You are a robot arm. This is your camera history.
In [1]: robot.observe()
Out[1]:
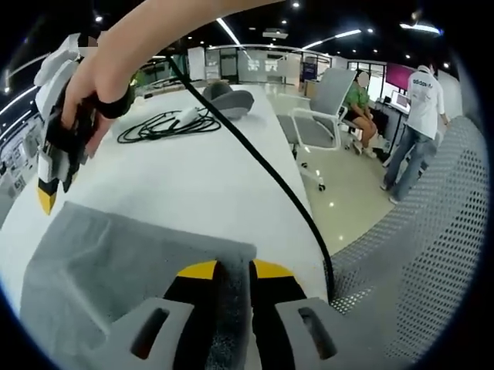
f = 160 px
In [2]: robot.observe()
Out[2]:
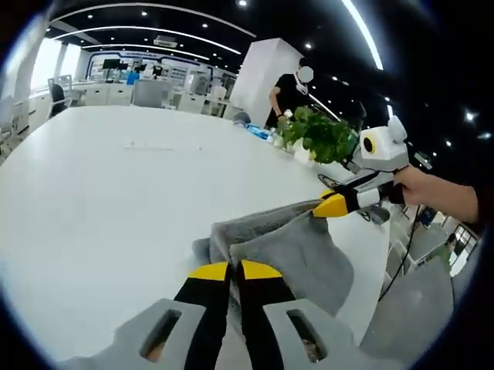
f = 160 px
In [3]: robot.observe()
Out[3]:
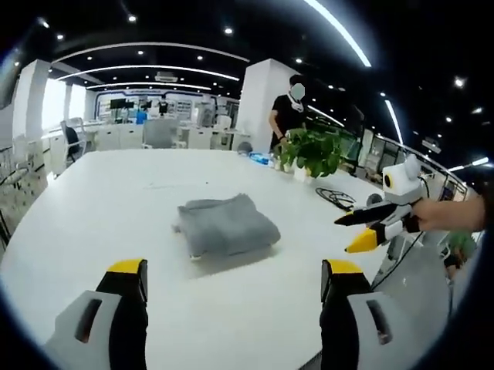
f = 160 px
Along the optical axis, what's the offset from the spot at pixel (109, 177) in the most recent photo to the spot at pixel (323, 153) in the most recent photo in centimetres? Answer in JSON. {"answer_cm": 22.0}
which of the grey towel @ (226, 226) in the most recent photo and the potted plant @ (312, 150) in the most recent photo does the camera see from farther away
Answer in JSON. {"answer": "potted plant"}
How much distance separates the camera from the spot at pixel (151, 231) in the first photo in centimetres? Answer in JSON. {"answer_cm": 14.6}
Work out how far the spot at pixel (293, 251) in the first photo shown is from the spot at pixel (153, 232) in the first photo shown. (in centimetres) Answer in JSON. {"answer_cm": 13.7}
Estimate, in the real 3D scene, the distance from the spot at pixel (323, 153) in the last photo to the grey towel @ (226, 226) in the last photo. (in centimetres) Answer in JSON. {"answer_cm": 62.8}
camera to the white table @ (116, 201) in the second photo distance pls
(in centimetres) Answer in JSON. {"answer_cm": 19.8}
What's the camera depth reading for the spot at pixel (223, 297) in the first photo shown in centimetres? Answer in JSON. {"answer_cm": 10.1}
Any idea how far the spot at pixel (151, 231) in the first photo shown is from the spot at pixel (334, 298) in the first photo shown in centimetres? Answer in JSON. {"answer_cm": 18.4}
